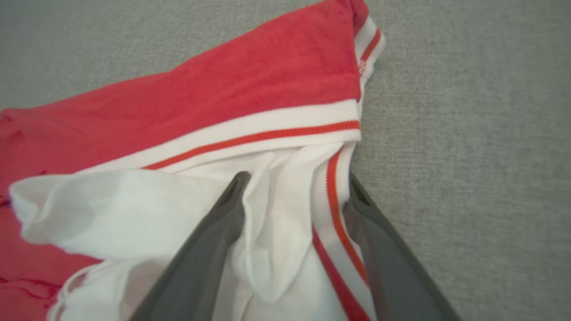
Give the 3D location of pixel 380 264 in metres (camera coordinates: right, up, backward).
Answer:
(0.030, -0.032, -0.066)

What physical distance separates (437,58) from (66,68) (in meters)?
0.26

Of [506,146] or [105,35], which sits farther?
[105,35]

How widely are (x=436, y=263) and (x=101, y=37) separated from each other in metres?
0.27

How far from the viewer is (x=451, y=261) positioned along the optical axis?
0.08 meters

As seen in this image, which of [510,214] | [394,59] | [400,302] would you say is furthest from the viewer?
[394,59]

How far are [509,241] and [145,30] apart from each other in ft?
0.81

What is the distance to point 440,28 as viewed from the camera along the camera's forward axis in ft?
0.38

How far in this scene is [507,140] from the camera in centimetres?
9.0

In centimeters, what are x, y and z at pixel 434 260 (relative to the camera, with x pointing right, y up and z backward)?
(5.8, -3.9, -8.2)

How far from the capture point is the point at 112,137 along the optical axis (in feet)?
0.44

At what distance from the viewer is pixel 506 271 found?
0.08 m

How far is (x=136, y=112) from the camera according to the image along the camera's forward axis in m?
0.14

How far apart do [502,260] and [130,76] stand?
22.3cm

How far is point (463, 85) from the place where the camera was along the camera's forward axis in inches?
4.00

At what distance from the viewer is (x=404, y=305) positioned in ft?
0.19

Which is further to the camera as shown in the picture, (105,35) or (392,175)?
(105,35)

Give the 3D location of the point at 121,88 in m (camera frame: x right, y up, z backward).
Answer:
(-0.108, 0.047, -0.143)

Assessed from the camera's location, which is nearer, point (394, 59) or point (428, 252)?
point (428, 252)

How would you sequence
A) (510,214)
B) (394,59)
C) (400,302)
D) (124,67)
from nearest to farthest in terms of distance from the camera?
(400,302) < (510,214) < (394,59) < (124,67)

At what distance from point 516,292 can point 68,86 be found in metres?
0.28

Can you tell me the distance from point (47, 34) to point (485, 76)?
13.83 inches

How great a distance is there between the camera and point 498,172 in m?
0.09
